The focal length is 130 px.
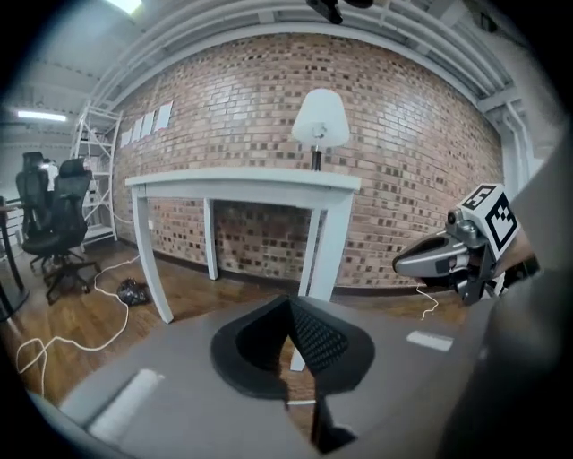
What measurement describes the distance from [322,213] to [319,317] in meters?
0.839

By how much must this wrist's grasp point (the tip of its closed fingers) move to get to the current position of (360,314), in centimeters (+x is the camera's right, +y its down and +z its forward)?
(3.8, -0.1, -4.1)

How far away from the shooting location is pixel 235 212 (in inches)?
36.53

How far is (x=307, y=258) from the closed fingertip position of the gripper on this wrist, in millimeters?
749

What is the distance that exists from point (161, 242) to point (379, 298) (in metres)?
2.084

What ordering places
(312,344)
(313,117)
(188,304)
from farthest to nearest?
(188,304)
(313,117)
(312,344)

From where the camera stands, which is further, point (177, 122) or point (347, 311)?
point (177, 122)

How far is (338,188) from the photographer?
266 mm

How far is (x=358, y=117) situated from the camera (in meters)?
0.705

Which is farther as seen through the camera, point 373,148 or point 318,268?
point 373,148

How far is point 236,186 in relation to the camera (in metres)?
0.296

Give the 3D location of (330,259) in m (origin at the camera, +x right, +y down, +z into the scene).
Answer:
(0.105, 0.073, 0.306)

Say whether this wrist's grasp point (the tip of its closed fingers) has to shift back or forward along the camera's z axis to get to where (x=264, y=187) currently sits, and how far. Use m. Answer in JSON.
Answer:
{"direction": "forward", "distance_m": 0.179}

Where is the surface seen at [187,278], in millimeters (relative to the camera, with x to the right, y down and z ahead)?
(-828, 417, 951)

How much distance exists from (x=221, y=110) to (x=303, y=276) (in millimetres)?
1368

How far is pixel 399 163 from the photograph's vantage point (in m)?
0.737

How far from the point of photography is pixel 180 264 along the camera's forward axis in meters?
1.087

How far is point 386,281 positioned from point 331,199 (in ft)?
3.553

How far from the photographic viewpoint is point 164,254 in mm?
1094

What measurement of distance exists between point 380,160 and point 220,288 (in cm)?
147.6

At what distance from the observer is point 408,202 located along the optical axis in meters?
0.784

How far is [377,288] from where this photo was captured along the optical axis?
931 millimetres

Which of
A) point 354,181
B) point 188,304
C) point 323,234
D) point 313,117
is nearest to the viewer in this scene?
point 354,181

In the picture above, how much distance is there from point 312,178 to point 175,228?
130.0 centimetres

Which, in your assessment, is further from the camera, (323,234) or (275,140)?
(275,140)

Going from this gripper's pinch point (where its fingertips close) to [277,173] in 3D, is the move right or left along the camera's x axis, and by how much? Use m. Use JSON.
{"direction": "left", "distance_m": 0.024}

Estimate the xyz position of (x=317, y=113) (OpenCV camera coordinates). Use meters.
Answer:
(0.098, -0.364, 0.345)
